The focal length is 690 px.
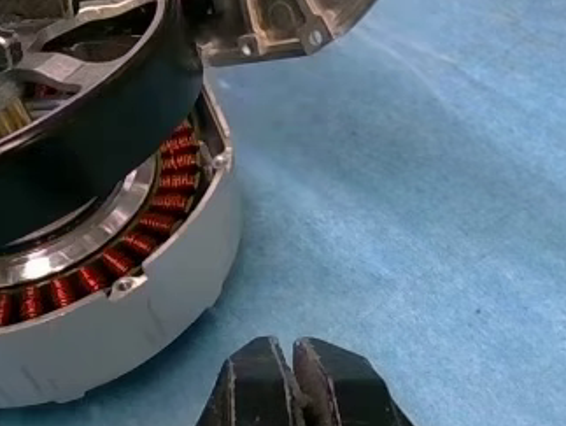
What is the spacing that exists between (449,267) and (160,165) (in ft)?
0.211

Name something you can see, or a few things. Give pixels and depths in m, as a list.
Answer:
- motor housing (93,312): 0.114 m

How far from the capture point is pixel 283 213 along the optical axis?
16.6 centimetres

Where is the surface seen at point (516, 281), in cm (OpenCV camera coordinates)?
(4.8, 1.4, 14.8)

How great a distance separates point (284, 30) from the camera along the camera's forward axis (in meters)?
0.144

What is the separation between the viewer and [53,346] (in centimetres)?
11.4

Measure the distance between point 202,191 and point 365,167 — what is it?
5.2cm

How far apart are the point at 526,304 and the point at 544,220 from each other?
0.076 feet

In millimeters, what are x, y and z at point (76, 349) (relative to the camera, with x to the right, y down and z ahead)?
(-36, 24, 116)

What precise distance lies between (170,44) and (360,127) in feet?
0.258

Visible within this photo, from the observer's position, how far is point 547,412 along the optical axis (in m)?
0.128

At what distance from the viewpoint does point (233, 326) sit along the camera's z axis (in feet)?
0.476

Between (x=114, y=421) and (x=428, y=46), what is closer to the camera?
(x=114, y=421)

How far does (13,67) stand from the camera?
10.7 centimetres

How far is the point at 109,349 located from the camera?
0.120 metres

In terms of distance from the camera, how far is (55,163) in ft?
0.322

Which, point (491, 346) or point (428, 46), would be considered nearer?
point (491, 346)
